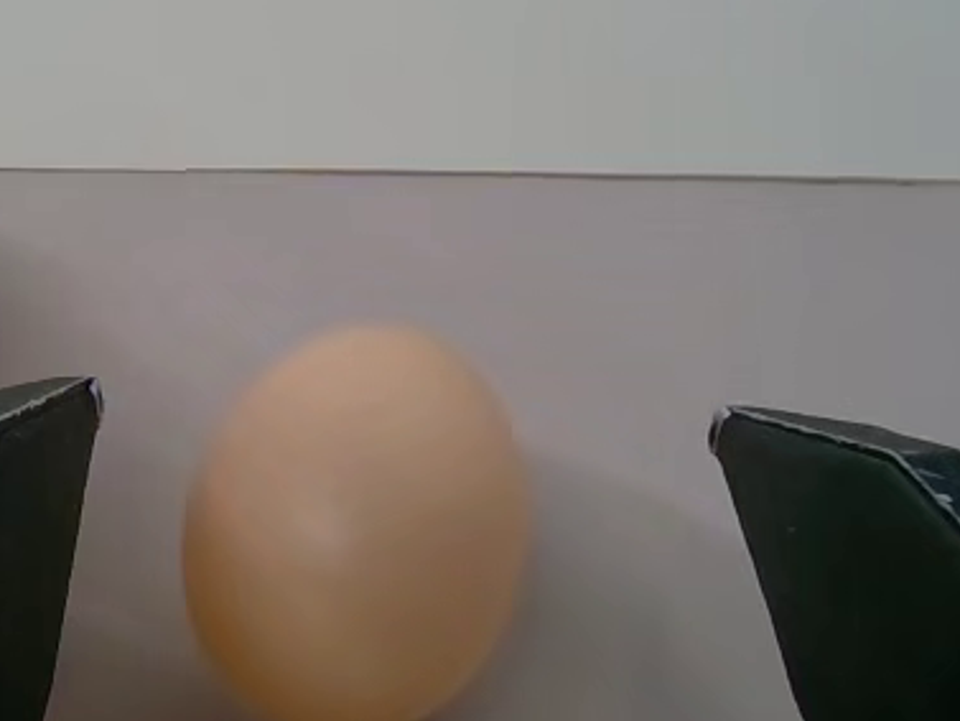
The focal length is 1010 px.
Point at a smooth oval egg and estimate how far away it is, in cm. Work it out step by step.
Location: (355, 526)
Edge pixels: (251, 382), (464, 690)
Apparent span = √((464 - 251)² + (690 - 382)²) = 374 px
Real span ≈ 3.9 cm
Distance from the camera = focal length · real span / apparent span = 1010 · 3.9 / 374 = 10.5 cm
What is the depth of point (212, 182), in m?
0.169
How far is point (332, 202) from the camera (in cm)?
17.0
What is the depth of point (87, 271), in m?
0.152
